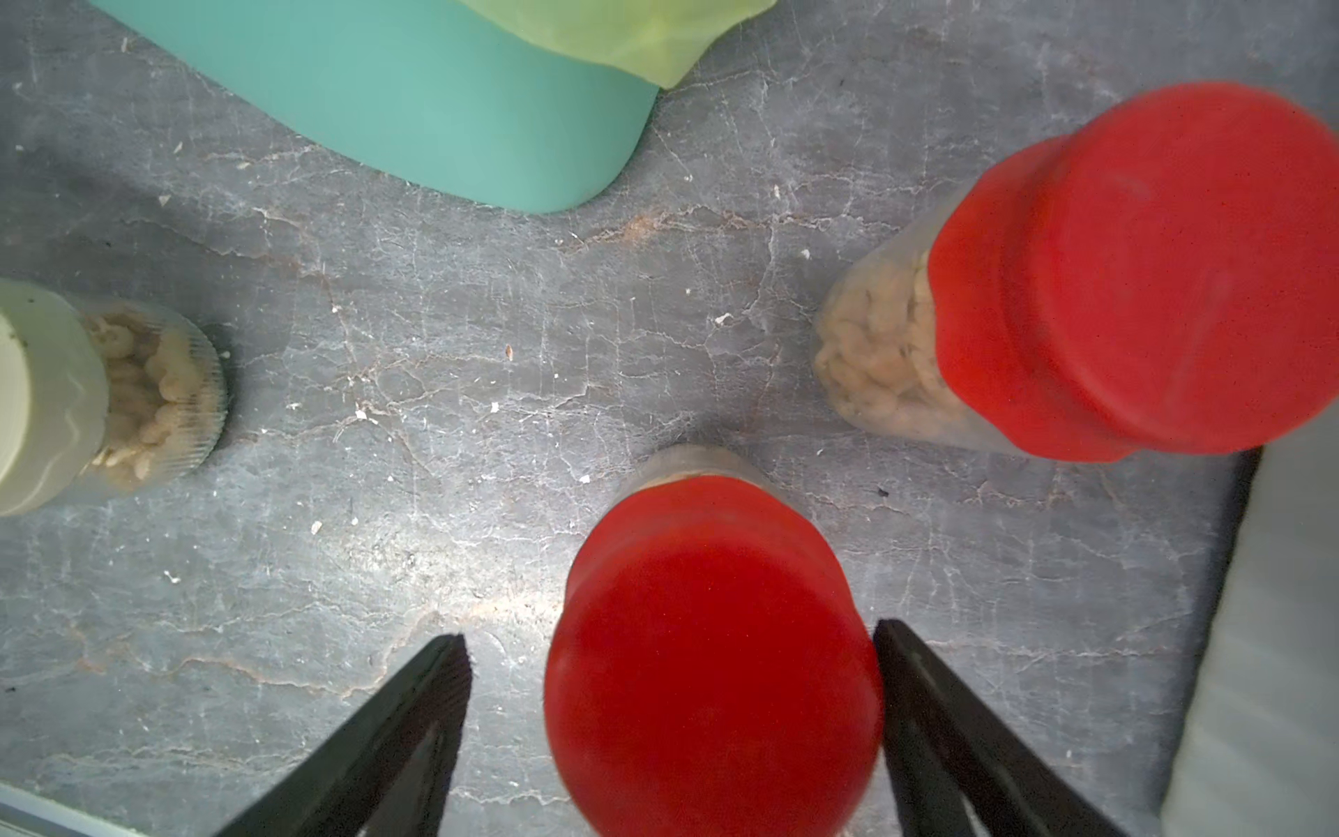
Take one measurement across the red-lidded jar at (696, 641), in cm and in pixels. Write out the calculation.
Real size ≈ 5.6 cm
Opposite edges: (553, 641), (870, 641)
Apparent size = 870 - 553 = 317 px
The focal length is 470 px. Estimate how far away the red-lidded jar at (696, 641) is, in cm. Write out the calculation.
Depth = focal length × real size / apparent size = 470 × 5.6 / 317 = 8.3 cm
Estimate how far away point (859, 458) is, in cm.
21.7
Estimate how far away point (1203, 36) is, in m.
0.212
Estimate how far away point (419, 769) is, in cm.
8.2
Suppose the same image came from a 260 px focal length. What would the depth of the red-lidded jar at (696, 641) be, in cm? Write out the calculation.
Depth = focal length × real size / apparent size = 260 × 5.6 / 317 = 4.6 cm
